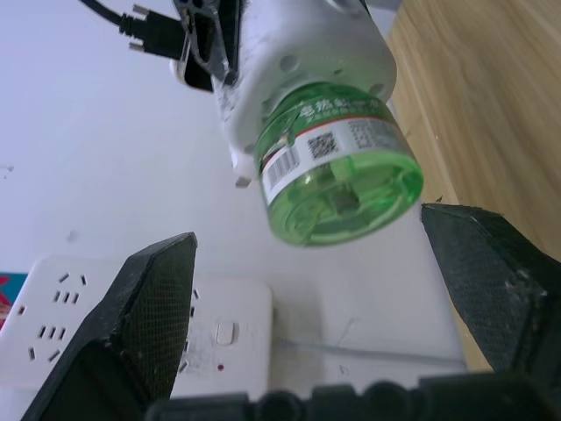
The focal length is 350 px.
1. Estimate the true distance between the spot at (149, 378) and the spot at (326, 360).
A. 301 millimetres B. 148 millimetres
A.
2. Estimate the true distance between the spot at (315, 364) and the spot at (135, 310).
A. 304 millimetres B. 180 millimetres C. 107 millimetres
A.
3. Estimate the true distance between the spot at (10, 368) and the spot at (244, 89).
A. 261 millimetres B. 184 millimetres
A.
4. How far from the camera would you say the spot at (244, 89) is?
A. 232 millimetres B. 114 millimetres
B.
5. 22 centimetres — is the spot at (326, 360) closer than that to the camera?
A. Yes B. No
B.
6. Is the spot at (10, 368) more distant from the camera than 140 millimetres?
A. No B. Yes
B.
